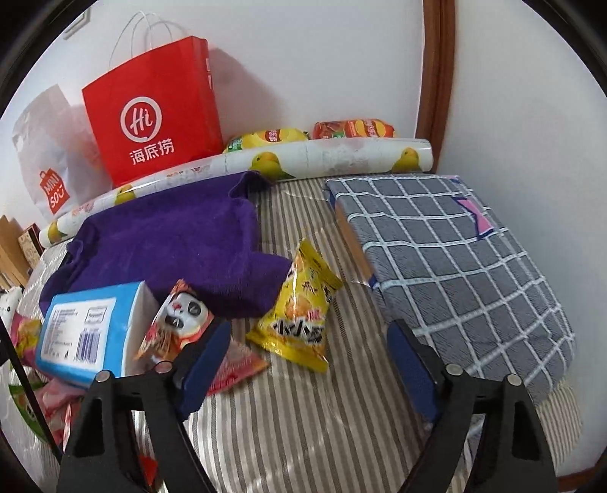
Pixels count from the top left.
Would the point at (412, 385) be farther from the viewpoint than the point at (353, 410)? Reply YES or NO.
NO
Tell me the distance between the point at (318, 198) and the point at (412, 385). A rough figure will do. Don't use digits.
thirty centimetres
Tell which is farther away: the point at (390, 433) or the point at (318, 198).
the point at (318, 198)
